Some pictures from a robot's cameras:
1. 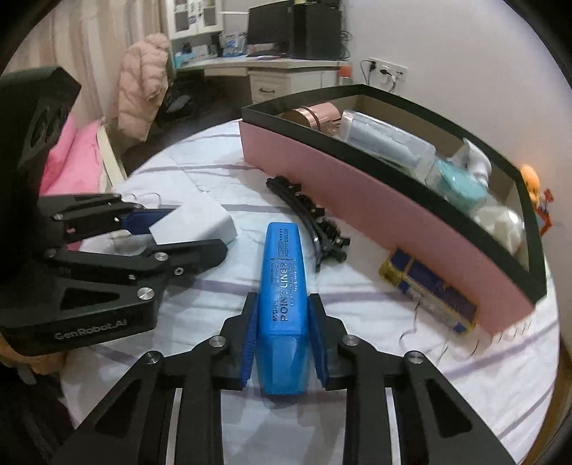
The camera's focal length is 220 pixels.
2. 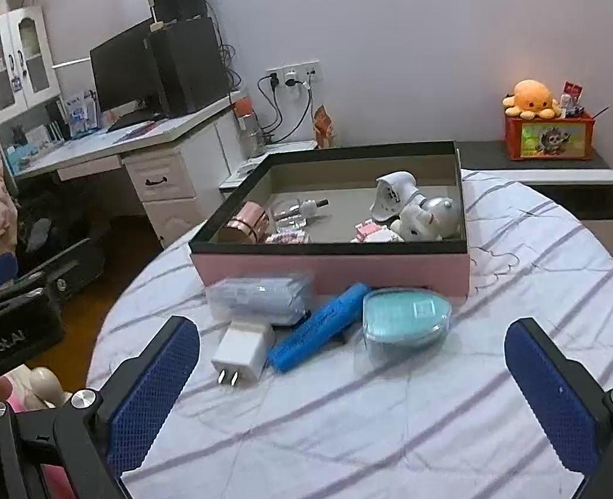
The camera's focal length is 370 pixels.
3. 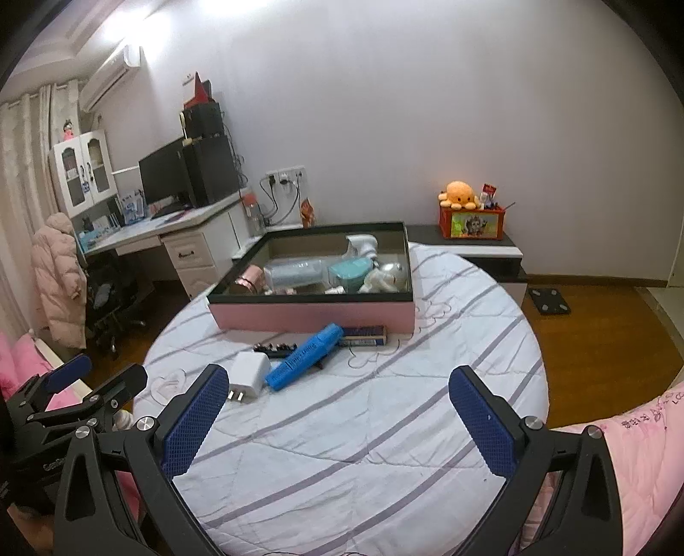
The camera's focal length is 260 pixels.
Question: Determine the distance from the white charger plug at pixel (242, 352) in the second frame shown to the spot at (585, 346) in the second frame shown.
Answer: 275 mm

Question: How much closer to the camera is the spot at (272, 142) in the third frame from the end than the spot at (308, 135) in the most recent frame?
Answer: 1086 mm

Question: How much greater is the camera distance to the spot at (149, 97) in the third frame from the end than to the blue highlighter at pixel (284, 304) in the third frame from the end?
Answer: 950 mm

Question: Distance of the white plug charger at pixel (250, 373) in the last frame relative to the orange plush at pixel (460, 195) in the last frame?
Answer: 1206 mm

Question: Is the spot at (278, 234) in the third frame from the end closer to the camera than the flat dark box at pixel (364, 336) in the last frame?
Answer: yes

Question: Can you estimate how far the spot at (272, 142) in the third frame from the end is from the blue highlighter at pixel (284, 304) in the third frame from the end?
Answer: 129 mm

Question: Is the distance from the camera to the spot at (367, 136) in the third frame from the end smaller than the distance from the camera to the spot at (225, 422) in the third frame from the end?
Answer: no

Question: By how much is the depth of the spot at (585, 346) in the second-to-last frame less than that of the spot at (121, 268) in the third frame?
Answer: 1265 mm

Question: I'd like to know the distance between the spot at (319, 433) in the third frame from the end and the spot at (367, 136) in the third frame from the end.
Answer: 223 mm

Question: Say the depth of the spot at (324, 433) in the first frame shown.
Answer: 78 mm

